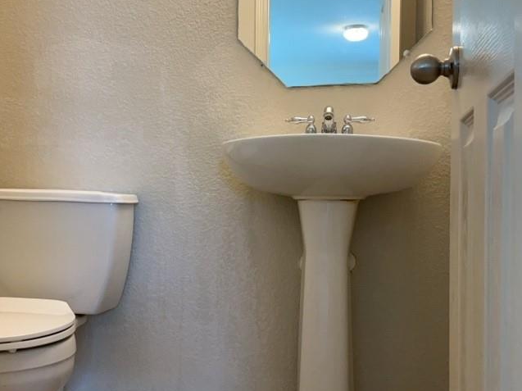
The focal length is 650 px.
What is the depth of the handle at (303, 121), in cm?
185.3
